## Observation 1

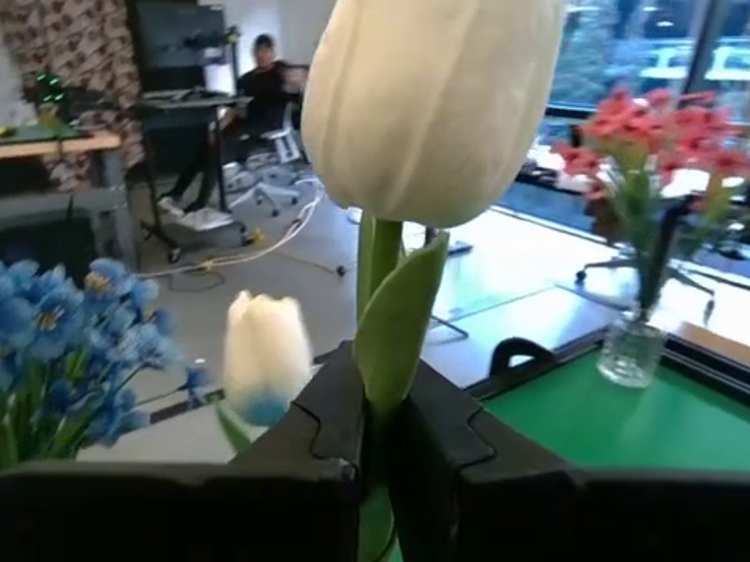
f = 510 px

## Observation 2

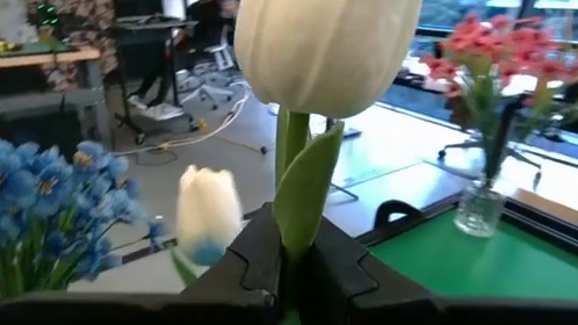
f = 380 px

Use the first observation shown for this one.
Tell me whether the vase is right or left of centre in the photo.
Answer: right
